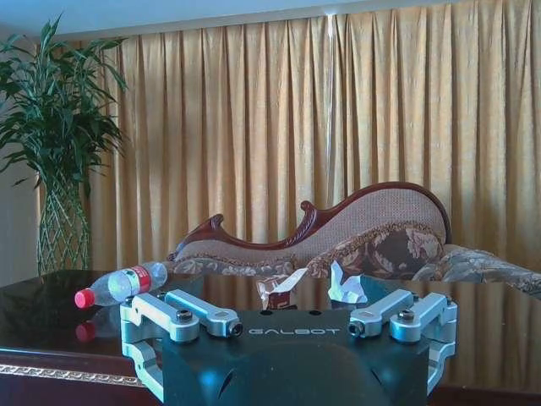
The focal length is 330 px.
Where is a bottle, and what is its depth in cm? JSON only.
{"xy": [123, 286], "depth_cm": 65.5}
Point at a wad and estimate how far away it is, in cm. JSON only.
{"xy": [347, 291], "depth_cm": 64.0}
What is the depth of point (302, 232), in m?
2.03
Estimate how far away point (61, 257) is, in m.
2.14
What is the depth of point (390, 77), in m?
2.45
